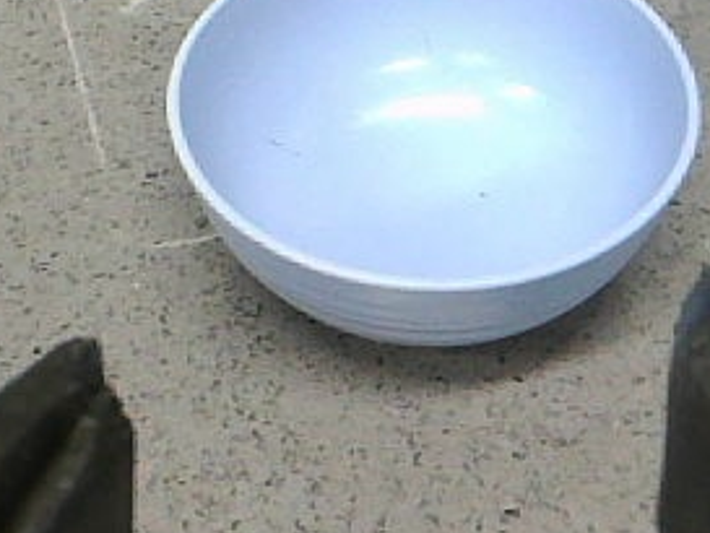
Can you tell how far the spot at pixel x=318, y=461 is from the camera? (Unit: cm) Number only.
31.5

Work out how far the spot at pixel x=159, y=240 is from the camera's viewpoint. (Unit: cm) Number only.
36.1

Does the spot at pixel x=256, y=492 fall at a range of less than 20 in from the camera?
yes

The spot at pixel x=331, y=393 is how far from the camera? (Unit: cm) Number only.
32.7

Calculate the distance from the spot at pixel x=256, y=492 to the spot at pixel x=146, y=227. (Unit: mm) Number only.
92

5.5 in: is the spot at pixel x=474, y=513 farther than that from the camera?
yes

